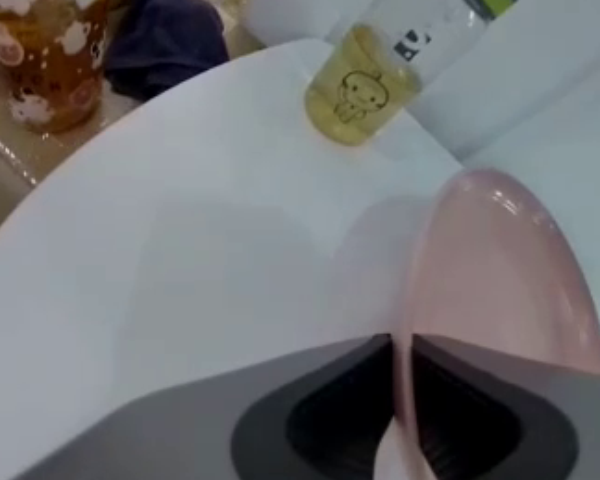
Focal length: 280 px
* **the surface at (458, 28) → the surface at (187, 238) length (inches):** 7.3
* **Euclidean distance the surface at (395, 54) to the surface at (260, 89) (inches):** 4.1
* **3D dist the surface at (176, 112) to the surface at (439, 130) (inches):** 12.0
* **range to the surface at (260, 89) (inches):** 7.7
